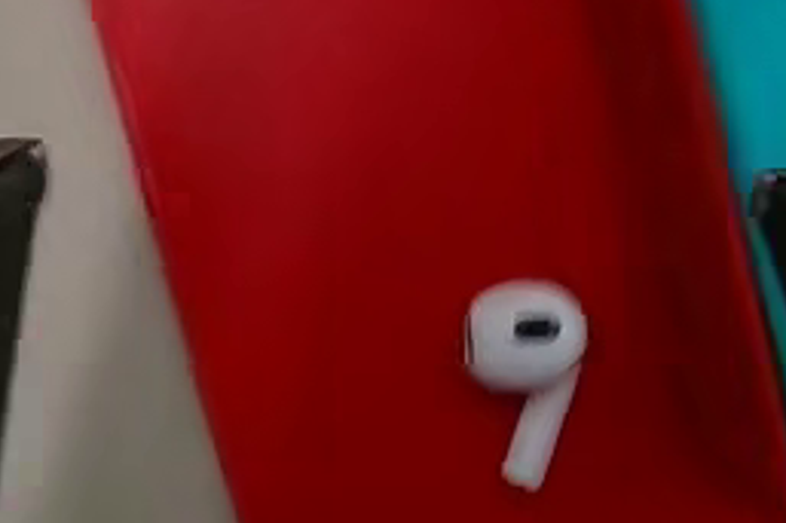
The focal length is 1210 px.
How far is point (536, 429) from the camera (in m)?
0.173
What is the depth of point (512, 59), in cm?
17.9
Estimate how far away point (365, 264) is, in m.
0.175
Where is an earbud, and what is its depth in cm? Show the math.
Position in the image: (524, 325)
Edge pixels: (526, 282), (526, 487)
Apparent size = 487 − 282 = 205 px
Real size ≈ 2.9 cm
Distance = focal length × real size / apparent size = 1210 × 2.9 / 205 = 17.1 cm
